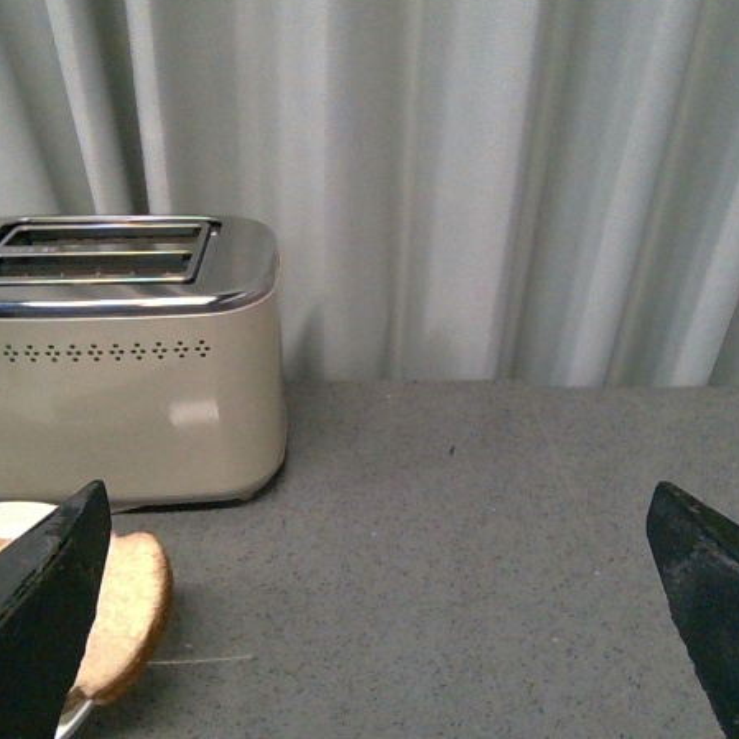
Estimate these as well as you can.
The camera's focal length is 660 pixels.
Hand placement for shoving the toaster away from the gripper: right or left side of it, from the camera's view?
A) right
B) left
A
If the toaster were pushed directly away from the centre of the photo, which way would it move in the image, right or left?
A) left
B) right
A
